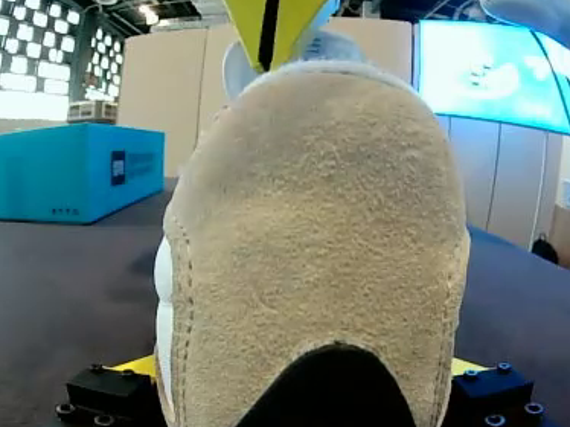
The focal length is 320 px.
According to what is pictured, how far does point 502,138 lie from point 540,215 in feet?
2.67

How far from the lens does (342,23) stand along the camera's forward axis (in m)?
2.01

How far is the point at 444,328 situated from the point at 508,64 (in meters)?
2.10

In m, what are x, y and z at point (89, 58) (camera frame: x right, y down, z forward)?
(-3.846, -3.047, 4.924)

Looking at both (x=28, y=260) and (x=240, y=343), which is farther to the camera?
(x=28, y=260)

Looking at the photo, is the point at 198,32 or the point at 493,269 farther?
the point at 198,32

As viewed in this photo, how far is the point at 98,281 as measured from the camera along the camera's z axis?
0.754 ft

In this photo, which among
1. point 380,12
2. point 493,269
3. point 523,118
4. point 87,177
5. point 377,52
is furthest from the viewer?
point 380,12

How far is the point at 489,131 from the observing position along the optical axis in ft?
6.89

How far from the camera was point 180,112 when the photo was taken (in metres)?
2.41

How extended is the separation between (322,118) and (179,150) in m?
2.62

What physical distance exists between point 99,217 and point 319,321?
46.3 cm

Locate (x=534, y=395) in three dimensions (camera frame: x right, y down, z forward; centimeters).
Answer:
(13.0, 9.5, 11.1)

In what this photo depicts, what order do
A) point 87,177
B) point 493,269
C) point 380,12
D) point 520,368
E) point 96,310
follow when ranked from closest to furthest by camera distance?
1. point 520,368
2. point 96,310
3. point 493,269
4. point 87,177
5. point 380,12

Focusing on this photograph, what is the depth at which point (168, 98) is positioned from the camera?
240.3 cm

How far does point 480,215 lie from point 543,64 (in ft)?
4.32

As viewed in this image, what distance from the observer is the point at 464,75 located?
162.7 cm

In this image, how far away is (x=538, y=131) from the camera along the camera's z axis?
1.96 metres

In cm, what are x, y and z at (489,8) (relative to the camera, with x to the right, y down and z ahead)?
(31.4, -32.9, 35.3)

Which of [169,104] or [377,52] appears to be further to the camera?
[169,104]

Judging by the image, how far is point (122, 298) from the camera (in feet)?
0.69

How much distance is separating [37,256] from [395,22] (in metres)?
2.39

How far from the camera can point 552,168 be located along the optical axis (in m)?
2.12
